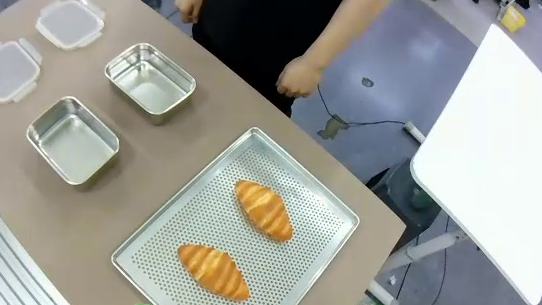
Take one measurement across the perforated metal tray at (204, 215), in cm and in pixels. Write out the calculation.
Real size ≈ 30.6 cm
Endpoints: (178, 192), (299, 300)
Apparent size = √((299 − 178)² + (300 − 192)²) = 162 px
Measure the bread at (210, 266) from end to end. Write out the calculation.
Real size ≈ 12.7 cm
Endpoints: (192, 245), (240, 300)
Apparent size = √((240 − 192)² + (300 − 245)²) = 73 px
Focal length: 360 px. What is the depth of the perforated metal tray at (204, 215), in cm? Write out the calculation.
Depth = focal length × real size / apparent size = 360 × 30.6 / 162 = 68.0 cm
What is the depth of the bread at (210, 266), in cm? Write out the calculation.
Depth = focal length × real size / apparent size = 360 × 12.7 / 73 = 62.6 cm
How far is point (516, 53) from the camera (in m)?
1.287
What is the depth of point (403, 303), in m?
1.689
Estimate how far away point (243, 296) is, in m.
0.619
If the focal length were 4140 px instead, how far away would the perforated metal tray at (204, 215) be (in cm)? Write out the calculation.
Depth = focal length × real size / apparent size = 4140 × 30.6 / 162 = 782.0 cm
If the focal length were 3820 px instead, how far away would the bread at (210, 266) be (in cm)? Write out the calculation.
Depth = focal length × real size / apparent size = 3820 × 12.7 / 73 = 664.6 cm
